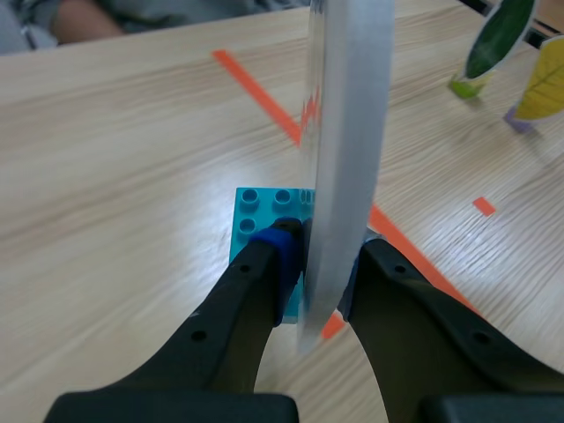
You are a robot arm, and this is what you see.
- Is the spot at 180,23 nearer to the camera than the spot at 473,155, or the other way round?
- The spot at 473,155
- Is the spot at 247,79 nearer to the camera than the spot at 214,268, or the other way round?
- The spot at 214,268
- Is the spot at 135,203 nearer to the camera than the spot at 89,330, or the other way round?
- The spot at 89,330
- Determine whether the spot at 433,308 is positioned at a distance of less than 180 millimetres from the camera. Reply YES or NO.
- YES
- Distance of the spot at 473,155 relative to the spot at 180,23? A rough figure will do. Spell it out.
- Four hundred forty-eight millimetres
- What's the 3D distance the spot at 433,308 to the spot at 247,79? A rough figure will do. Spell it out.
- Three hundred fifty-five millimetres
